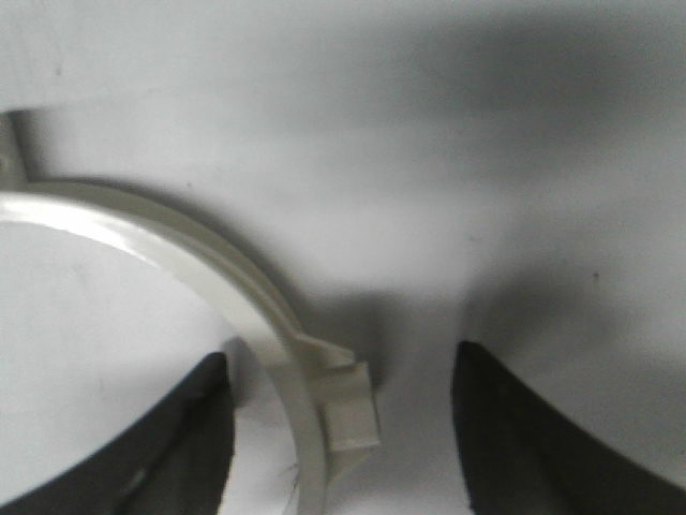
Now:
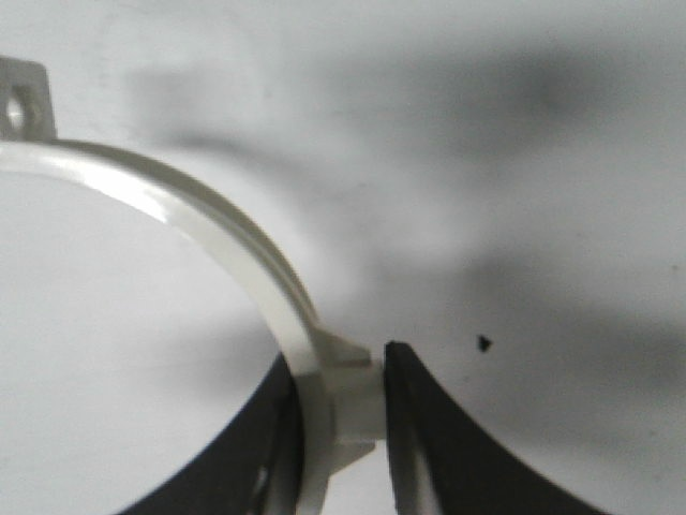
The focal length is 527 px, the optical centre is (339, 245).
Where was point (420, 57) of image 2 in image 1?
[235, 19]
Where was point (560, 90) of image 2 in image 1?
[418, 55]
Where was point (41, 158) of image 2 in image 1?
moved
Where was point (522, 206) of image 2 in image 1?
[385, 205]
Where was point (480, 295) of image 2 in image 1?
[344, 318]
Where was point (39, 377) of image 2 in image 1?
out of view
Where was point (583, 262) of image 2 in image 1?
[467, 270]
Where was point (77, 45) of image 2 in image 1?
out of view
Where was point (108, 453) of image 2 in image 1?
out of view
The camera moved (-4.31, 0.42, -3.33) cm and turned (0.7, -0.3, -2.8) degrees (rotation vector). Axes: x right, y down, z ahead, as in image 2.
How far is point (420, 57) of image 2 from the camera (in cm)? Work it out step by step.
Same point in image 1: (235, 19)
Lens distortion: small
With the camera's turn undone = (235, 19) rotated by (-0.7, 0.3, 2.8) degrees = (249, 22)
Parallax in x = 249 - 420 = -171 px
Pixels from centre = 249 - 339 = -90 px
Depth = (focal length * move right - pixels from centre * move ahead) / parallax = (527 * (-4.31) - (-90) * (-3.33)) / (-171) = (-2271.37 - 299.7) / (-171) = -2571.07 / (-171) = 15.0 cm
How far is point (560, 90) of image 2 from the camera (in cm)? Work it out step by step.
Same point in image 1: (418, 55)
Lens distortion: small
With the camera's turn undone = (418, 55) rotated by (-0.7, 0.3, 2.8) degrees = (429, 66)
Parallax in x = 429 - 560 = -131 px
Pixels from centre = 429 - 339 = 90 px
Depth = (focal length * move right - pixels from centre * move ahead) / parallax = (527 * (-4.31) - 90 * (-3.33)) / (-131) = (-2271.37 - (-299.7)) / (-131) = -1971.67 / (-131) = 15.1 cm
